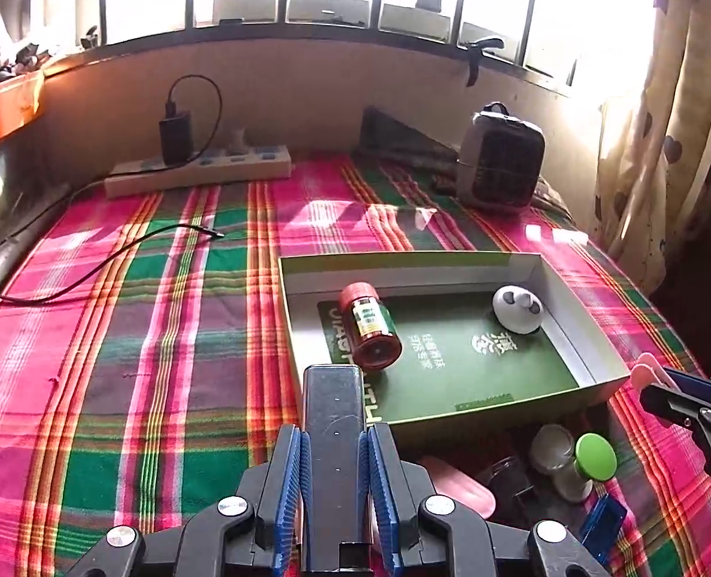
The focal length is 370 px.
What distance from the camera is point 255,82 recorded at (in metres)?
0.48

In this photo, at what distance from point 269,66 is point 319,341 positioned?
0.45 metres

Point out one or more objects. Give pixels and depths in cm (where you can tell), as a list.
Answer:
- red-capped bottle (369, 326): 22.1 cm
- shallow green box (595, 379)
- long black rectangular bar (334, 424): 11.8 cm

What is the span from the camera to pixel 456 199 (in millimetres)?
497

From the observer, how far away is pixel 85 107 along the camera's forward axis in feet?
1.35

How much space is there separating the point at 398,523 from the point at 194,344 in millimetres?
203

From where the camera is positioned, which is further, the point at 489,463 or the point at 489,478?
the point at 489,463

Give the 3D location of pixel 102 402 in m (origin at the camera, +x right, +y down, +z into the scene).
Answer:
(-0.159, 0.067, 0.185)

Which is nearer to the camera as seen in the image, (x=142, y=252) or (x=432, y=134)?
(x=142, y=252)

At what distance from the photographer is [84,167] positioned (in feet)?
1.51

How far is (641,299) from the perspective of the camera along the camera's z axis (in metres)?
0.38

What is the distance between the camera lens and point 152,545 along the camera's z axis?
0.06m

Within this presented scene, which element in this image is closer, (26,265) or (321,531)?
(321,531)

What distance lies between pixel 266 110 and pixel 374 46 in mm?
199

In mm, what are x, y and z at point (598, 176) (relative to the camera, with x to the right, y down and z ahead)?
(447, -223, 552)

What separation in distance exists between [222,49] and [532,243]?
0.51m

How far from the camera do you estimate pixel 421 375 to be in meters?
0.23

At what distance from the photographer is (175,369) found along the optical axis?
215 mm
